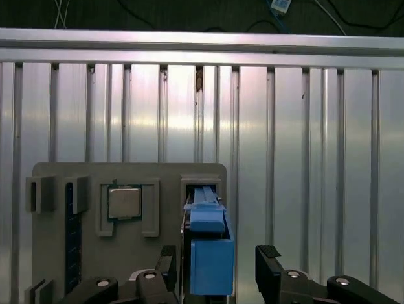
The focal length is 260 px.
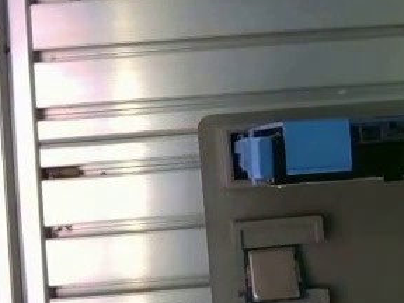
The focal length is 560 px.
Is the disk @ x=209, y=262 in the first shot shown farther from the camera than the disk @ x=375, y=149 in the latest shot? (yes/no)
No.
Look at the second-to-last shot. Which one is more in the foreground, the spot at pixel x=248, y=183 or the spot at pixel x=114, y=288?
The spot at pixel x=114, y=288.
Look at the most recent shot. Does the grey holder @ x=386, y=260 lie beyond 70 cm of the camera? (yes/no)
No.
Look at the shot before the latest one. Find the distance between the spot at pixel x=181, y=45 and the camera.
29 cm.
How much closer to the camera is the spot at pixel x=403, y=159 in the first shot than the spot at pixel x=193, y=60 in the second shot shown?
9 cm.
